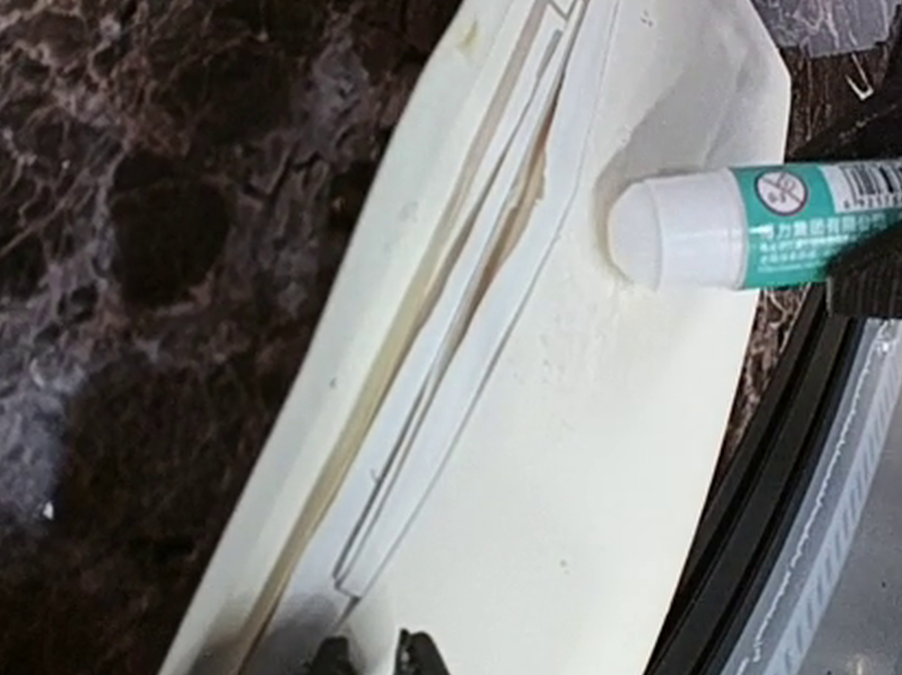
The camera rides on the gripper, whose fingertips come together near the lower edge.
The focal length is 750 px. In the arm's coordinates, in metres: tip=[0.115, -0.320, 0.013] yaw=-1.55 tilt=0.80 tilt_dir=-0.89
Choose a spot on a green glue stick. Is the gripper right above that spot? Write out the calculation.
Green glue stick: at (750, 226)
Where the gripper would land: (351, 650)
Error right in the image ≈ 0.069 m
Error up in the image ≈ 0.062 m
Image right, in the arm's axes = (cos(yaw), sin(yaw)) = (cos(-1.55), sin(-1.55)) = (0.021, -1.000)
Image up, in the arm's axes = (-sin(yaw), cos(yaw)) = (1.000, 0.021)
Move = error right × image right + error up × image up = 0.069 × (0.021, -1.000) + 0.062 × (1.000, 0.021) = (0.063, -0.068) m
Goal = tip + move = (0.115, -0.320) + (0.063, -0.068) = (0.178, -0.388) m
Length of the move = √(0.063² + (-0.068)²) = 0.093 m
Lined up (within 0.02 m)? 0.093 ≥ 0.02, so no
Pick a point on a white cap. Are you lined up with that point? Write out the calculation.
White cap: at (675, 230)
Where the gripper would land: (351, 650)
Error right in the image ≈ 0.062 m
Error up in the image ≈ 0.061 m
Image right, in the arm's axes = (cos(yaw), sin(yaw)) = (cos(-1.55), sin(-1.55)) = (0.021, -1.000)
Image up, in the arm's axes = (-sin(yaw), cos(yaw)) = (1.000, 0.021)
Move = error right × image right + error up × image up = 0.062 × (0.021, -1.000) + 0.061 × (1.000, 0.021) = (0.062, -0.061) m
Goal = tip + move = (0.115, -0.320) + (0.062, -0.061) = (0.177, -0.381) m
Length of the move = √(0.062² + (-0.061)²) = 0.087 m
Lined up (within 0.02 m)? 0.087 ≥ 0.02, so no
